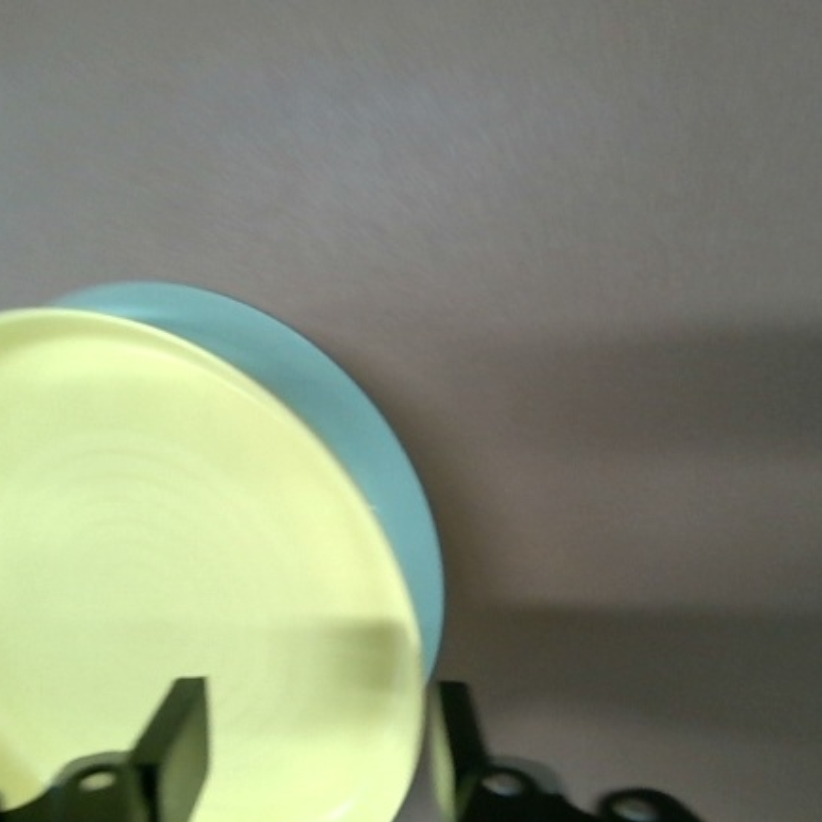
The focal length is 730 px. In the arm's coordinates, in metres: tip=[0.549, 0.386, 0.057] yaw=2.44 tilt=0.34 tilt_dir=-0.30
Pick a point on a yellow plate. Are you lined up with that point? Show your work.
Yellow plate: at (85, 518)
Going straight down, the gripper lands at: (365, 657)
Error right in the picture: about -0.091 m
Error up in the picture: about 0.027 m
Picture right, in the arm's axes = (cos(yaw), sin(yaw)) = (cos(2.44), sin(2.44)) = (-0.764, 0.645)
Picture up, in the arm's axes = (-sin(yaw), cos(yaw)) = (-0.645, -0.764)
Move = error right * picture right + error up * picture up = -0.091 * (-0.764, 0.645) + 0.027 * (-0.645, -0.764) = (0.052, -0.079) m
Goal = tip + move = (0.549, 0.386) + (0.052, -0.079) = (0.601, 0.307) m
Distance to move = sqrt(0.052^2 + (-0.079)^2) = 0.095 m
Lined up (within 0.02 m)? 0.095 >= 0.02, so no
